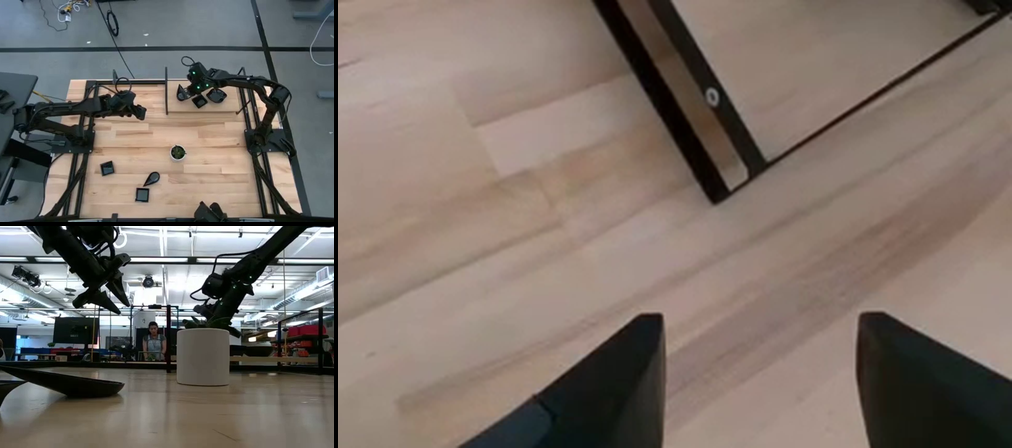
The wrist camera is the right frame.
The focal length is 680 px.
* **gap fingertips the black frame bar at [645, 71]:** 219 mm
